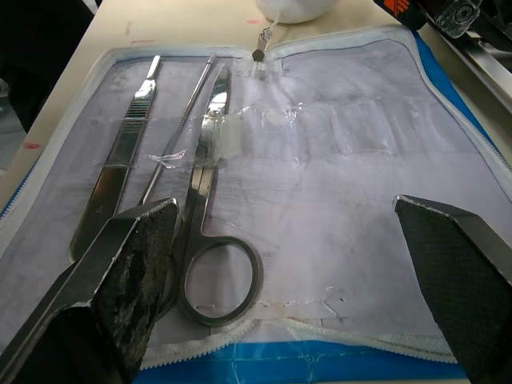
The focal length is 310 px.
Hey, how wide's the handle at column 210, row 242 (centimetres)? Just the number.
2.4

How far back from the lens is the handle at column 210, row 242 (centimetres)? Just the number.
10.2

